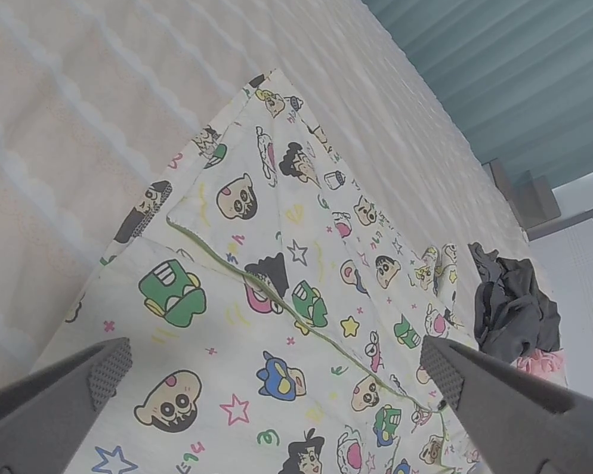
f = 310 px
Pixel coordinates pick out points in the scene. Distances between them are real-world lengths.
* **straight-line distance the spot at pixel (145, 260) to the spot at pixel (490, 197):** 52.9 inches
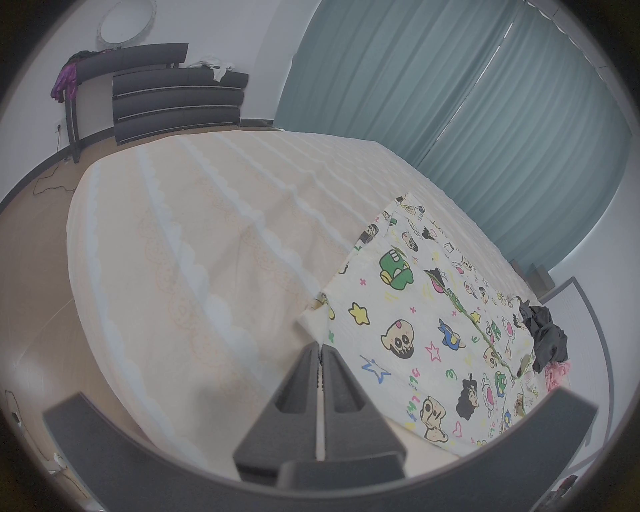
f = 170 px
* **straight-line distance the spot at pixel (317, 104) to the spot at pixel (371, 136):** 26.6 inches
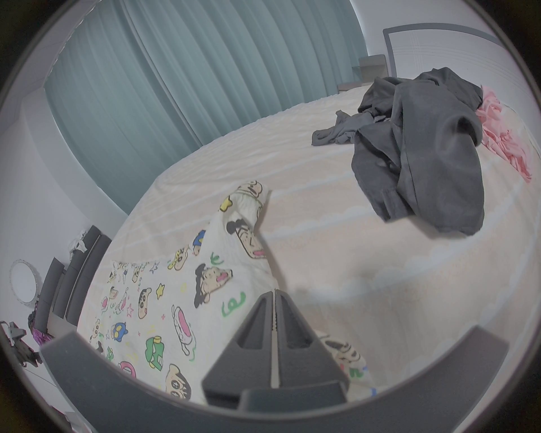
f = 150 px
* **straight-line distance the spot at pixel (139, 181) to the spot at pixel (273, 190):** 76.4 inches
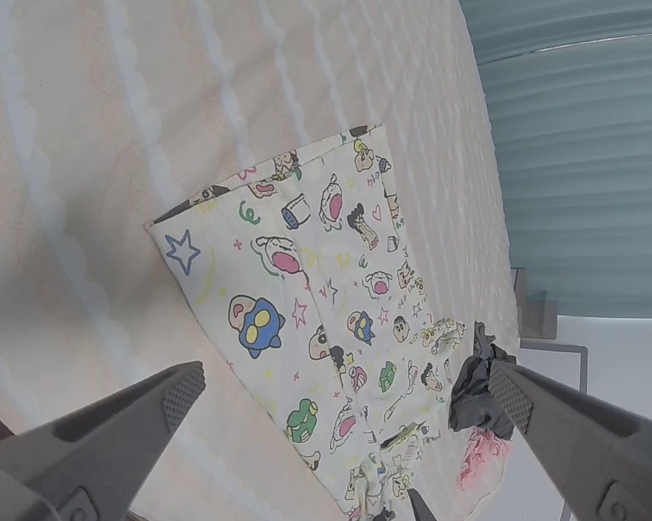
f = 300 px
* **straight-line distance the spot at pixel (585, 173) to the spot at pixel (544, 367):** 44.4 inches
